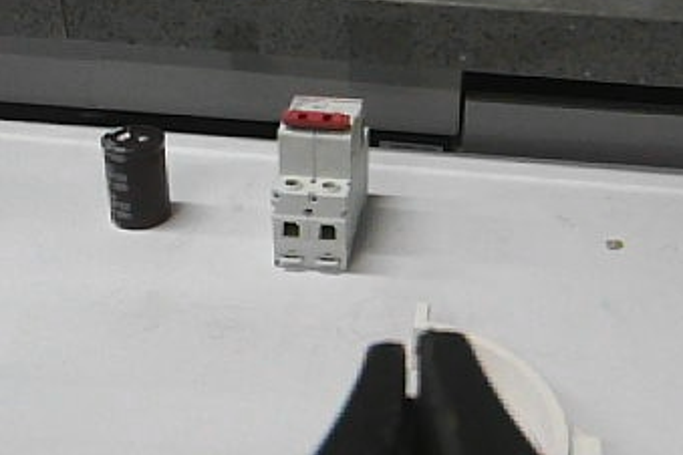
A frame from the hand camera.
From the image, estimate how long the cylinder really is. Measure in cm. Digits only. 5.3
